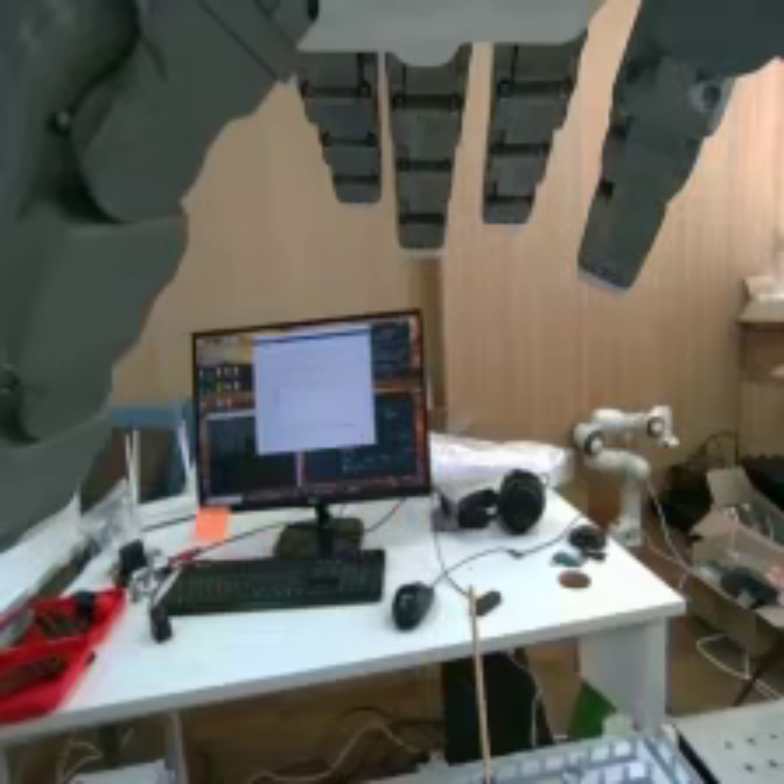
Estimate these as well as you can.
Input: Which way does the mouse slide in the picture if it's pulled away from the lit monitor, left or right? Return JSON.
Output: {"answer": "right"}
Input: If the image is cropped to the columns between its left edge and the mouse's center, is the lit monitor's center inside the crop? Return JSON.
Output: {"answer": "yes"}
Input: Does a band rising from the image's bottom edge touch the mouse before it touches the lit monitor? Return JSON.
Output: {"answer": "yes"}
